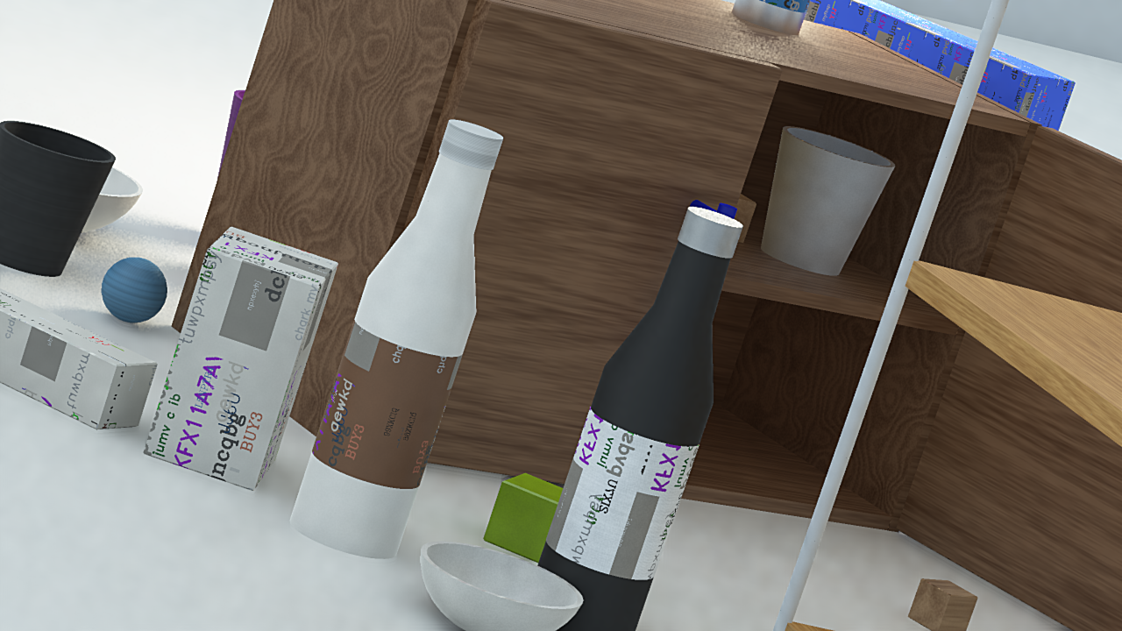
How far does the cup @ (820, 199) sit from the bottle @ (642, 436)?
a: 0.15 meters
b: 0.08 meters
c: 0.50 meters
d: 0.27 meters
c
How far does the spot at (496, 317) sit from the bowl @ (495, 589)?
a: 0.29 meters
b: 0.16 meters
a
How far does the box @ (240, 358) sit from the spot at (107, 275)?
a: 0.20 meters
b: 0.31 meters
b
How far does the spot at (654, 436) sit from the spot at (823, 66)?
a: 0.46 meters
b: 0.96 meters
a
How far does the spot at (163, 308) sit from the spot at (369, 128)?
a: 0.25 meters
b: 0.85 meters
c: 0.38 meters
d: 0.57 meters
a
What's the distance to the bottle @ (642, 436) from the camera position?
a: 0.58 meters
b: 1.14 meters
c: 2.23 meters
c
